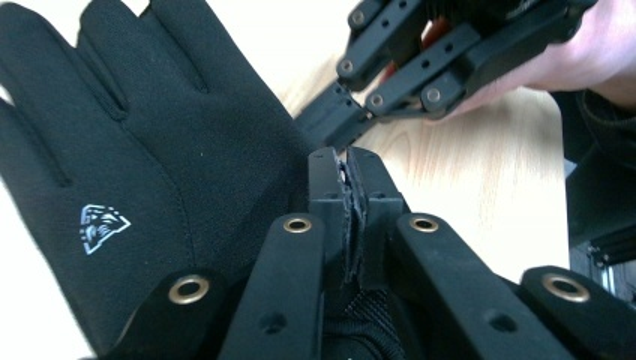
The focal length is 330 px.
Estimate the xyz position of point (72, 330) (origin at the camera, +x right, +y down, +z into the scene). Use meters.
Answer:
(-0.075, 0.046, 0.099)

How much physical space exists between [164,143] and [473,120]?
204 mm

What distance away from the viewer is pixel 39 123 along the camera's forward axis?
138mm

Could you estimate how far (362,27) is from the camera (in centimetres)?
14.9

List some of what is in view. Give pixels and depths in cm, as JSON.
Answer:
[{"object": "glove", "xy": [150, 173], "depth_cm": 14.3}]

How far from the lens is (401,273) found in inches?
2.87

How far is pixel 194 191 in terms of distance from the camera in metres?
0.14

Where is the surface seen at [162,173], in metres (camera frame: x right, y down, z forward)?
(-0.070, -0.003, 0.145)

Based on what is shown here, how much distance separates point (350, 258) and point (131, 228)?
3.40 inches

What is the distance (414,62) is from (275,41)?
12.0 centimetres

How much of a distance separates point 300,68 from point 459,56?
0.11m

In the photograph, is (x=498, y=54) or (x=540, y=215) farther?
(x=540, y=215)

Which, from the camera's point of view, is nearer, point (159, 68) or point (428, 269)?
point (428, 269)

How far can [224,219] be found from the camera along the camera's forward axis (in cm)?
14.2

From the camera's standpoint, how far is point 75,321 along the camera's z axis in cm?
10.0

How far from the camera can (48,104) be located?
143mm

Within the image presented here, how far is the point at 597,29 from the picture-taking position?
145 mm

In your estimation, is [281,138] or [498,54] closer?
[498,54]
